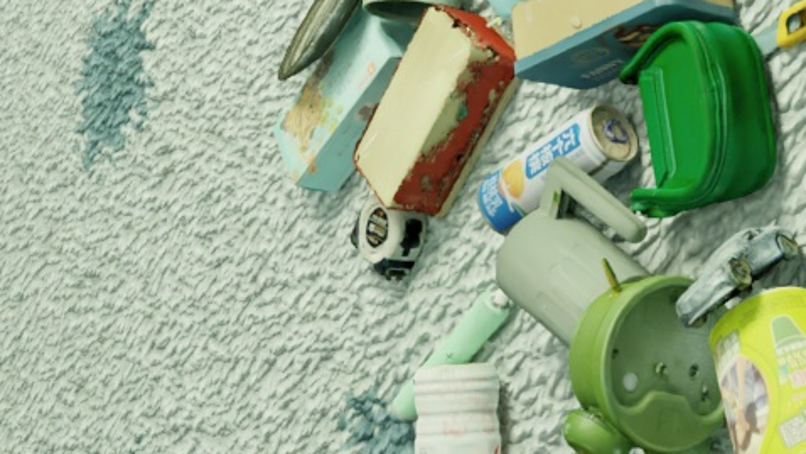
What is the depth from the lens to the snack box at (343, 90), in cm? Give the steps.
Opposite edges: (372, 14), (298, 186)
Real span across the line of sight ~ 17.0 cm
Span in pixels = sqrt((372 - 298)**2 + (186 - 14)**2) = 187 px
Focal length ~ 1550 px
Distance from the camera = focal length * real span / span in pixels = 1550 * 17.0 / 187 = 140.9 cm
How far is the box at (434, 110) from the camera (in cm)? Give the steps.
Opposite edges: (486, 19), (390, 207)
Real span across the line of sight ~ 17.8 cm
Span in pixels = sqrt((486 - 390)**2 + (207 - 19)**2) = 211 px
Distance from the camera = focal length * real span / span in pixels = 1550 * 17.8 / 211 = 130.8 cm
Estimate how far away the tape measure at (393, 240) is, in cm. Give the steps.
Opposite edges: (401, 209), (382, 277)
Real span across the line of sight ~ 6.1 cm
Span in pixels = sqrt((401 - 382)**2 + (277 - 209)**2) = 71 px
Distance from the camera = focal length * real span / span in pixels = 1550 * 6.1 / 71 = 133.2 cm
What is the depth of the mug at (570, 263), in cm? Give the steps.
Opposite edges: (614, 197), (521, 308)
Real span across the line of sight ~ 10.6 cm
Span in pixels = sqrt((614 - 521)**2 + (308 - 197)**2) = 145 px
Distance from the camera = focal length * real span / span in pixels = 1550 * 10.6 / 145 = 113.3 cm
